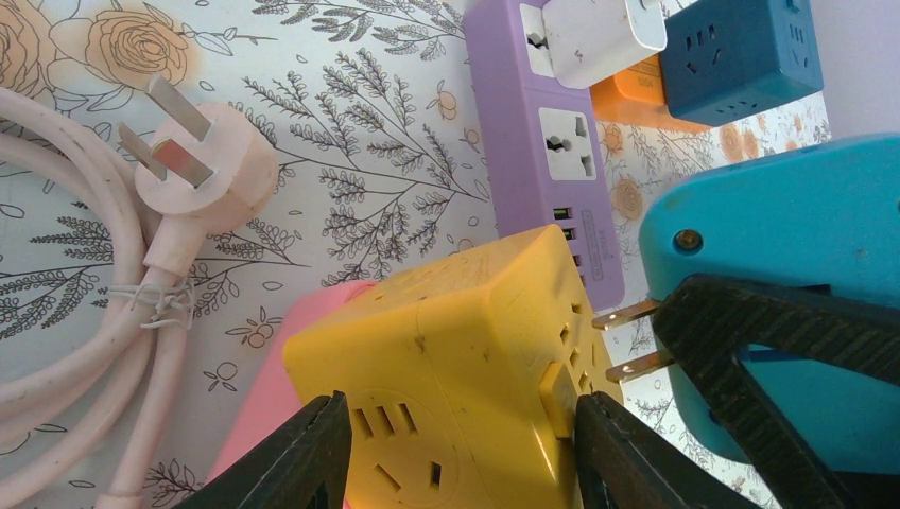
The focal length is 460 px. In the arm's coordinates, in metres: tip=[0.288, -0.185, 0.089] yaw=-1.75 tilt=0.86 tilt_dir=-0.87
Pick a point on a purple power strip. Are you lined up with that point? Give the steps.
Purple power strip: pixel (514, 92)
Where the gripper would land if lowered straight down: (460, 419)
Offset right in the image ≈ 0.073 m
Offset up in the image ≈ 0.124 m
Image right, in the arm's axes = (cos(yaw), sin(yaw)) = (cos(-1.75), sin(-1.75)) = (-0.178, -0.984)
Image up, in the arm's axes = (-sin(yaw), cos(yaw)) = (0.984, -0.178)
Move = offset right * image right + offset up * image up = 0.073 * (-0.178, -0.984) + 0.124 * (0.984, -0.178) = (0.109, -0.094) m
Target = tip + move = (0.288, -0.185) + (0.109, -0.094) = (0.397, -0.279) m
Length of the move = sqrt(0.109^2 + (-0.094)^2) = 0.144 m
Lined up (within 0.02 m)? 0.144 >= 0.02, so no
